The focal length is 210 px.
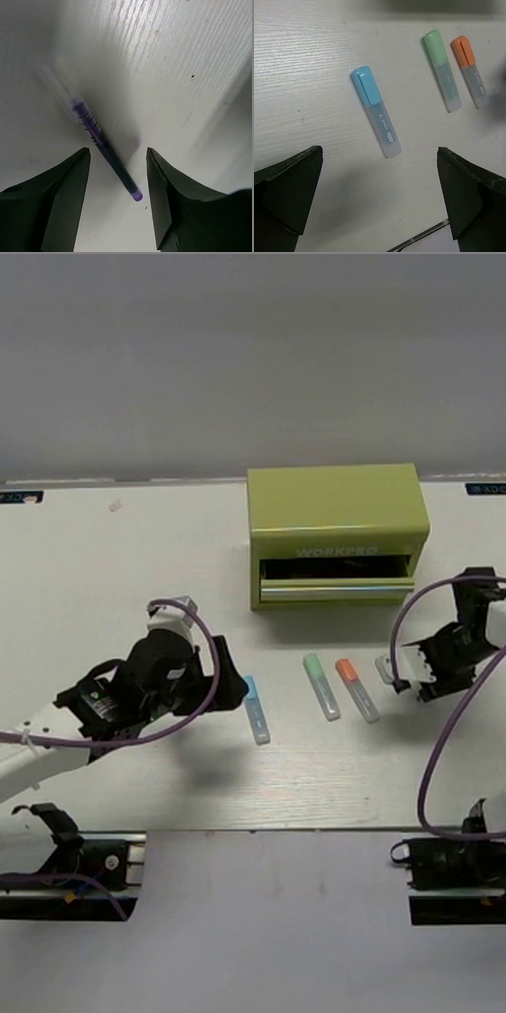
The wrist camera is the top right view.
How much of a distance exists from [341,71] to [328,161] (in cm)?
10.6

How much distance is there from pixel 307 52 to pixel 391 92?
0.11m

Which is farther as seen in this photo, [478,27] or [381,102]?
[478,27]

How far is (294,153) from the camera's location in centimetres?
22.5

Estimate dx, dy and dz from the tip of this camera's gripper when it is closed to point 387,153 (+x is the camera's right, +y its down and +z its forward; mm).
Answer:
(10, 18, 118)

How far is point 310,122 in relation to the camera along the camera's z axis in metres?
0.23

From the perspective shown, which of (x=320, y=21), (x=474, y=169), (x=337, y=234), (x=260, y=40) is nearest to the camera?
(x=474, y=169)

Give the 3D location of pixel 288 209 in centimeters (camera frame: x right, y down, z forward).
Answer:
(-4.5, 4.1, 10.1)

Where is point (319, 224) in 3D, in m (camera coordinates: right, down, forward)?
(-0.071, 0.117, 0.242)

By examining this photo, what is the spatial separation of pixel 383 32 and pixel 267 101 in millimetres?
157

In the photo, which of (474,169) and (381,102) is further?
(381,102)

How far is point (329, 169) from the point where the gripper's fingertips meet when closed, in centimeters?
11.5

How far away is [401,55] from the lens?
27.2 cm

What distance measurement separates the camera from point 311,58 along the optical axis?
0.23m

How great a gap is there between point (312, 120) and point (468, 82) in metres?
0.24

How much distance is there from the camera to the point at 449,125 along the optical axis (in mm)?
317

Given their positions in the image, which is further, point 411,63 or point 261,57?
point 411,63

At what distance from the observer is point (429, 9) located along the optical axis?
28.5 cm

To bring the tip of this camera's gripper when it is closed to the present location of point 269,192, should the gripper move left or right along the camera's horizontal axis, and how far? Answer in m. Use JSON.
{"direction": "left", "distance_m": 0.044}

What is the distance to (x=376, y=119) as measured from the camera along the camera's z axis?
0.25 metres

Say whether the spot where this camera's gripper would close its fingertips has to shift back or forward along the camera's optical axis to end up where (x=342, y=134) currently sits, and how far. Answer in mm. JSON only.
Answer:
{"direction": "forward", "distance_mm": 97}

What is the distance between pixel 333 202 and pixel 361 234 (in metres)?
0.06

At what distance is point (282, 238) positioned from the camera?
3.76 inches

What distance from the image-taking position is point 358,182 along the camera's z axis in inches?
10.22

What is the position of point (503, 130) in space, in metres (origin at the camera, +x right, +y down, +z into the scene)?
(0.230, 0.008, 0.375)

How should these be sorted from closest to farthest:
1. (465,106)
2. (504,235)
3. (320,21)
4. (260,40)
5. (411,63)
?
(504,235) → (260,40) → (320,21) → (411,63) → (465,106)

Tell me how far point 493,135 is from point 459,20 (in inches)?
8.00
